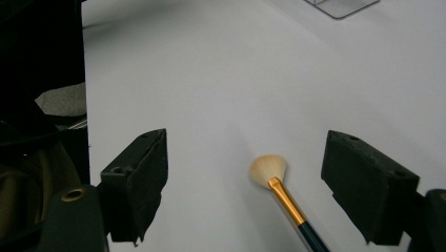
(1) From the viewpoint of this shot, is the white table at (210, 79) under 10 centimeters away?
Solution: No
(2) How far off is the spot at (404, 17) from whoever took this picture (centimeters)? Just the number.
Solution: 23.2
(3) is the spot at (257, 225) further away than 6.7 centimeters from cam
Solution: Yes
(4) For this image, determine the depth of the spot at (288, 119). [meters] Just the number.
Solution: 0.197
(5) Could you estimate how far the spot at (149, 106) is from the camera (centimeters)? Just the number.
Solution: 25.2
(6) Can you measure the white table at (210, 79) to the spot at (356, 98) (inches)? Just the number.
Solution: 5.6
